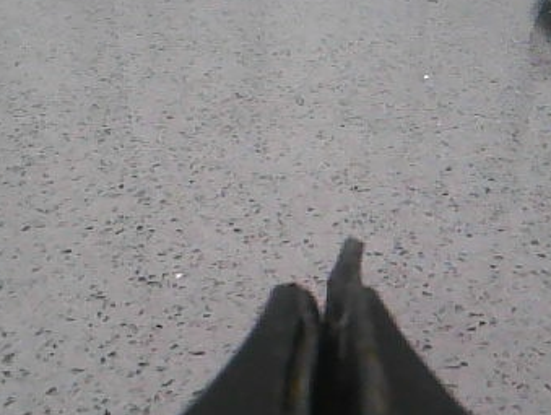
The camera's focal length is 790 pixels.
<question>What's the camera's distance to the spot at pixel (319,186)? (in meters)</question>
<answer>Maybe 0.296 m.</answer>
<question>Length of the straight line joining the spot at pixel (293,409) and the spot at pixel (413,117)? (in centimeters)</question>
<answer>Close to 27.2 cm.</answer>
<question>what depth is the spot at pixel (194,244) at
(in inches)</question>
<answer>I'd say 10.4 in.</answer>
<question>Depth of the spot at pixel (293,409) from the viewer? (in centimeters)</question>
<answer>9.0 cm.</answer>
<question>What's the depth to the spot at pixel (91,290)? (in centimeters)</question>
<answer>Estimated at 24.3 cm.</answer>
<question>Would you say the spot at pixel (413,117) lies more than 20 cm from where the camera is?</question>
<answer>Yes.</answer>
